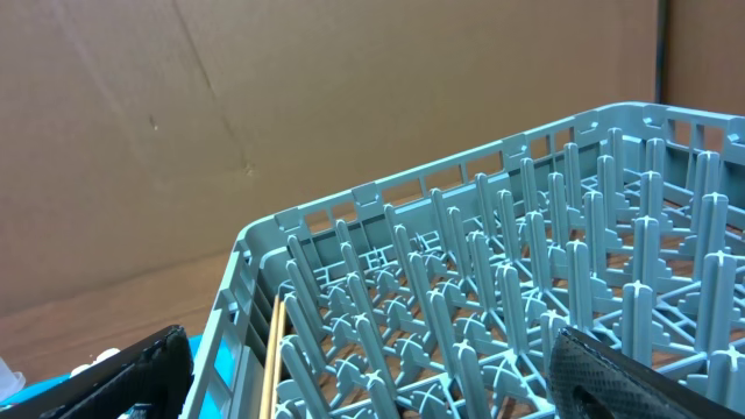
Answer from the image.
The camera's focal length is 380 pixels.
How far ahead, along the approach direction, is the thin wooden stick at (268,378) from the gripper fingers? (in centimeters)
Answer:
14.3
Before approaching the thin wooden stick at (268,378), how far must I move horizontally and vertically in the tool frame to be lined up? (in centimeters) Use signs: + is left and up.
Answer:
8.1, -17.6
